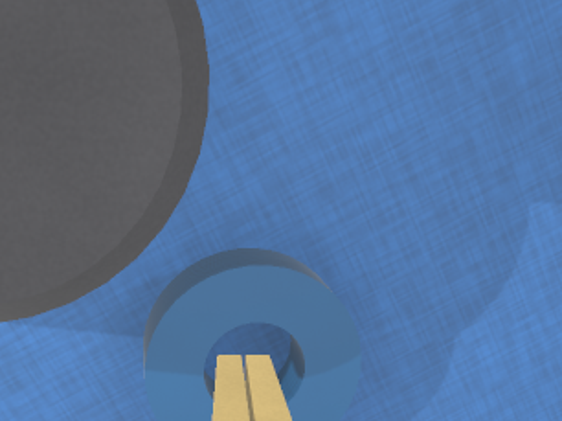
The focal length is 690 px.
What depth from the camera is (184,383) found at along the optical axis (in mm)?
207

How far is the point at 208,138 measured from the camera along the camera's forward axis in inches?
8.34

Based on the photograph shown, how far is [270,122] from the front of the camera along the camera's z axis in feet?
0.706

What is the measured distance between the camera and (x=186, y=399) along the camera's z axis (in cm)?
20.9

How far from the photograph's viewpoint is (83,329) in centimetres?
21.6

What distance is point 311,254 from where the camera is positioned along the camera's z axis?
0.228 metres

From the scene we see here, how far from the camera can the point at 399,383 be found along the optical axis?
0.807ft
